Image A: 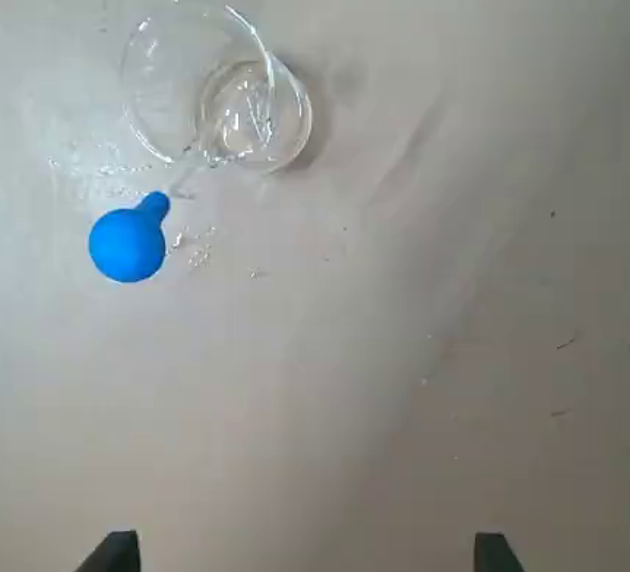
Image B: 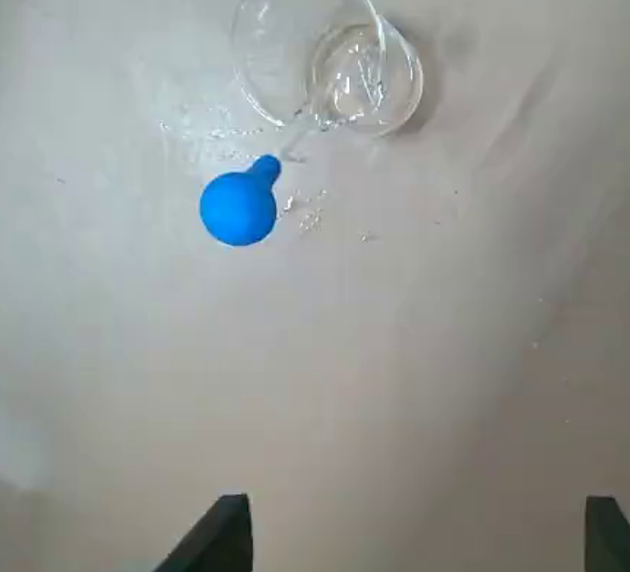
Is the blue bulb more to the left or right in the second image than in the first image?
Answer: Right
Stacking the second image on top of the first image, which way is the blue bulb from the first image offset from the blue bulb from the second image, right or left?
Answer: Left
